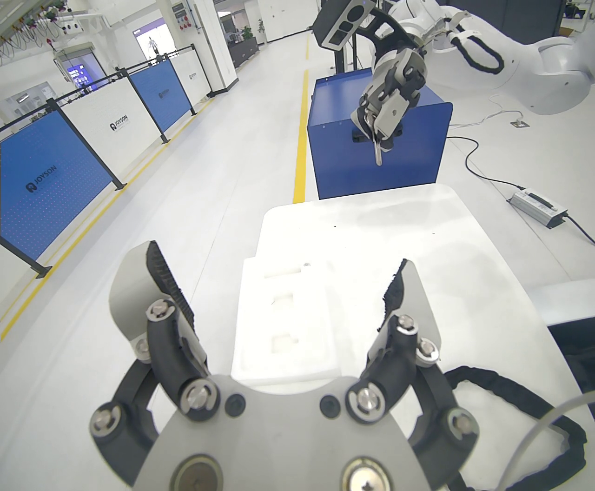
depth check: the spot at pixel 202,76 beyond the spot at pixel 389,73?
Yep.
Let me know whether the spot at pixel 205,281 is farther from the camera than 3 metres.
Nope.
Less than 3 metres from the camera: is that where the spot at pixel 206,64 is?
Nope.
